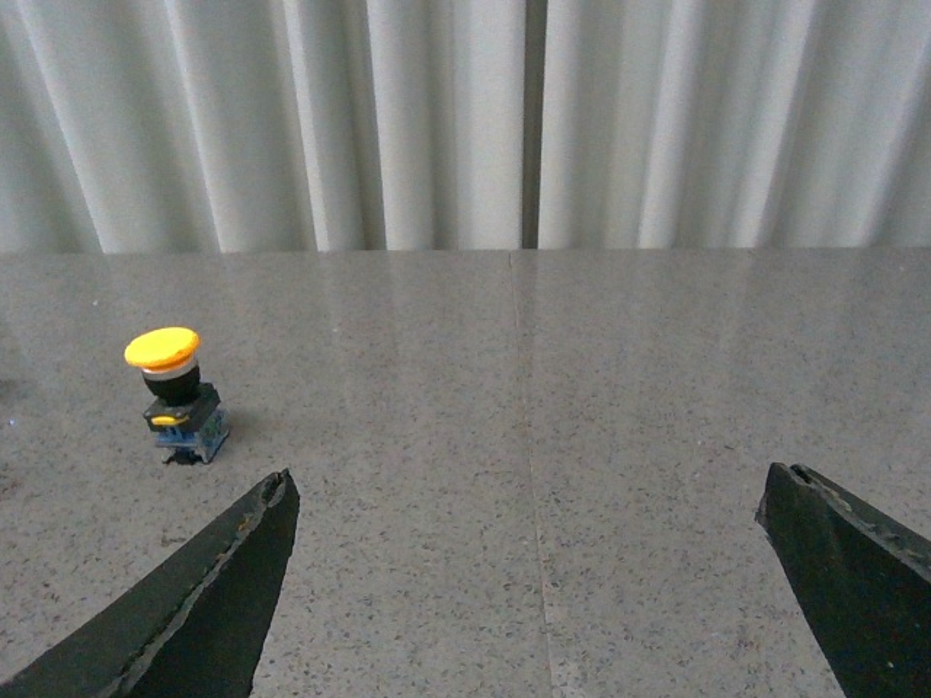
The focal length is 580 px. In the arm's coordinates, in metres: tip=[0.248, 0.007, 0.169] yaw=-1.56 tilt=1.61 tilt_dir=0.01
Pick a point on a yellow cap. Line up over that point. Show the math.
Yellow cap: at (160, 349)
Spot straight below the gripper: below the picture
Error right in the picture ≈ -0.177 m
Error up in the picture ≈ 0.200 m
Picture right, in the arm's axes = (cos(yaw), sin(yaw)) = (cos(-1.56), sin(-1.56)) = (0.011, -1.000)
Picture up, in the arm's axes = (-sin(yaw), cos(yaw)) = (1.000, 0.011)
Move = error right × picture right + error up × picture up = -0.177 × (0.011, -1.000) + 0.200 × (1.000, 0.011) = (0.198, 0.179) m
New position = tip + move = (0.248, 0.007) + (0.198, 0.179) = (0.446, 0.186) m
Distance to move = √(0.198² + 0.179²) = 0.267 m
Lined up already (within 0.02 m)? 0.267 ≥ 0.02, so no
